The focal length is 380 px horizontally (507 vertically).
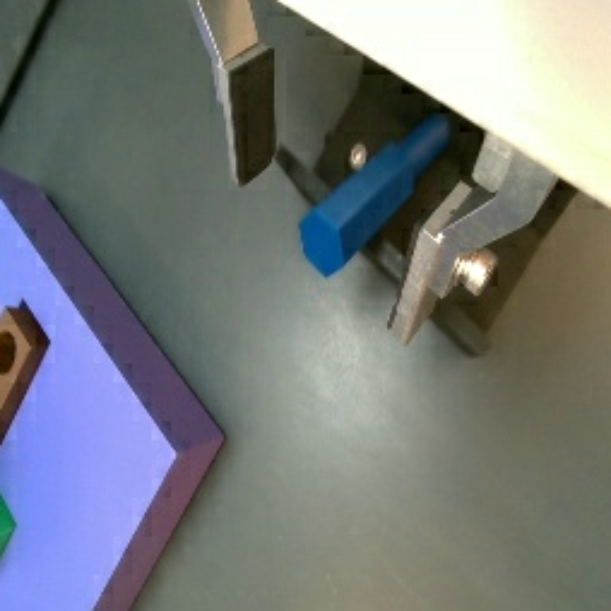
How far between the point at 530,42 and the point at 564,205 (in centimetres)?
14.3

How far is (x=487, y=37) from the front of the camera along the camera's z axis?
0.065m

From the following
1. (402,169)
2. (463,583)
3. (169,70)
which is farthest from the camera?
(169,70)

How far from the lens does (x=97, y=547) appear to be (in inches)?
7.79

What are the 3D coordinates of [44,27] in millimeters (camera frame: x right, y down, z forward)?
(-229, -183, 324)

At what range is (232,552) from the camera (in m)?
0.231

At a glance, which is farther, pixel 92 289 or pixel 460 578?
pixel 92 289

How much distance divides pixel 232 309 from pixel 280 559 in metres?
0.119

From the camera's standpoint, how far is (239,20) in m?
0.144

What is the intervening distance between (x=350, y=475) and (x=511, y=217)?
6.00 inches

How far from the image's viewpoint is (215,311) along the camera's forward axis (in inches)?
9.82

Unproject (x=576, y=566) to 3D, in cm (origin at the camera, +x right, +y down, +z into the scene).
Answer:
(12.8, 9.3, 17.9)

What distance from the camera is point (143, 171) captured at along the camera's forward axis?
27.8cm

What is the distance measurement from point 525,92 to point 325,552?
20.3cm

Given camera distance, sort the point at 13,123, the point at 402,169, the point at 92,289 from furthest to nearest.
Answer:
the point at 13,123 → the point at 92,289 → the point at 402,169

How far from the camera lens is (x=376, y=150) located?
0.716ft

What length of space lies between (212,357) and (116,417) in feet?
0.213

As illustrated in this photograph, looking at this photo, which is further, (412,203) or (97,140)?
(97,140)

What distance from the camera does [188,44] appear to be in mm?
275

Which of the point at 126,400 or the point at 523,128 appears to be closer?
the point at 523,128

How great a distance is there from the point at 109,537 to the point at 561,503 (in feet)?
0.754

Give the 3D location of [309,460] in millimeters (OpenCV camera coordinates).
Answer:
(2, 69, 222)

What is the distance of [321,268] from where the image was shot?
0.153 metres
